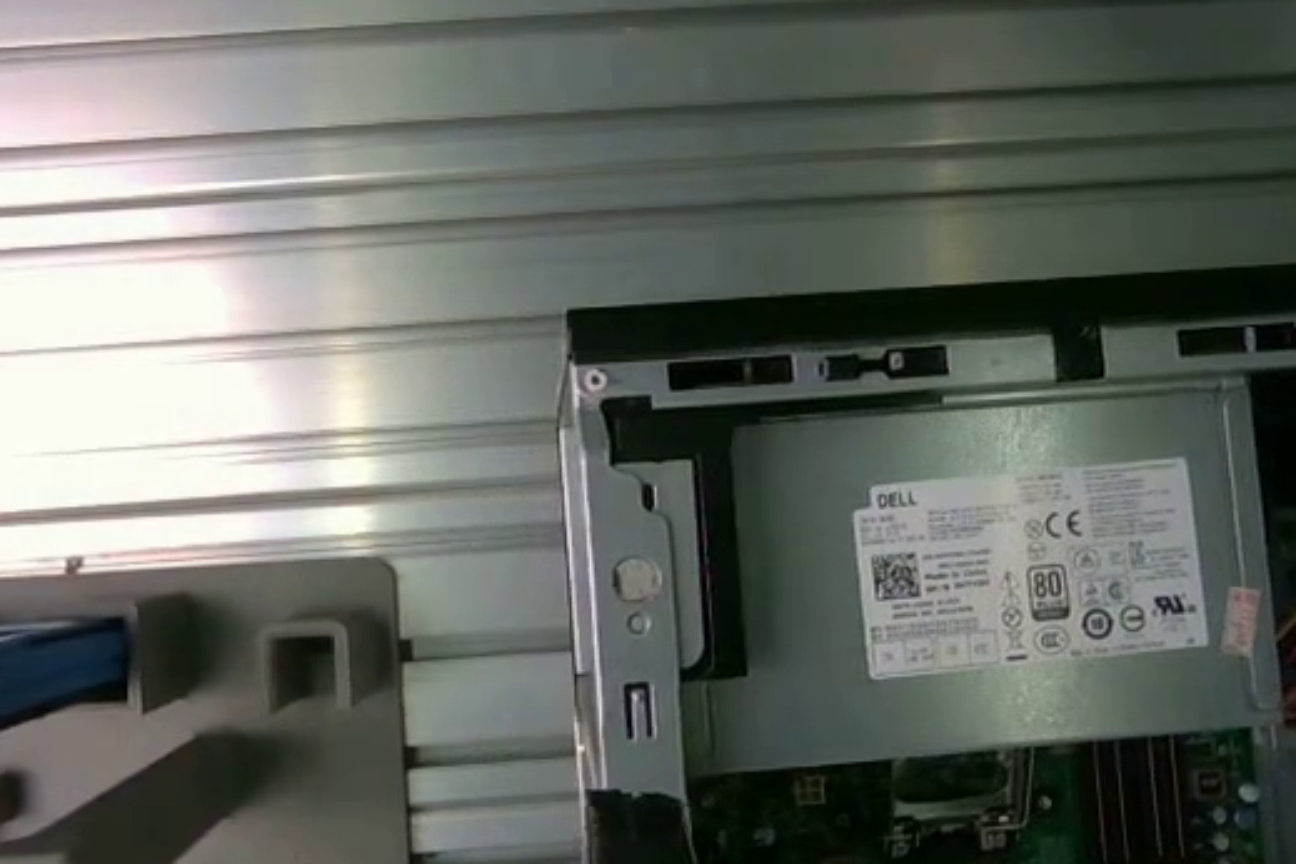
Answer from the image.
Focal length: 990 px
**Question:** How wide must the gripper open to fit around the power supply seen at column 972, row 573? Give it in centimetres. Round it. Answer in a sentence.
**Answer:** My estimate is 8 centimetres.

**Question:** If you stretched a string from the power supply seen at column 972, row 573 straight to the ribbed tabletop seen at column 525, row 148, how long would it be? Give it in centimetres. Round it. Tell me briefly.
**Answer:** Estimated: 24 centimetres.

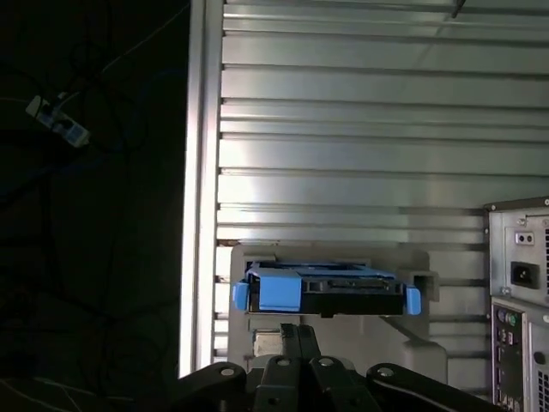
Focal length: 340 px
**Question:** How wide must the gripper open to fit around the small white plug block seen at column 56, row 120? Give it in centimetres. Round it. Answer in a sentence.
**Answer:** My estimate is 7 centimetres.

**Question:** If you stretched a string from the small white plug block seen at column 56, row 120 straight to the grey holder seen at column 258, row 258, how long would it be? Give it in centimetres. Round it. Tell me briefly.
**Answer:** Estimated: 119 centimetres.

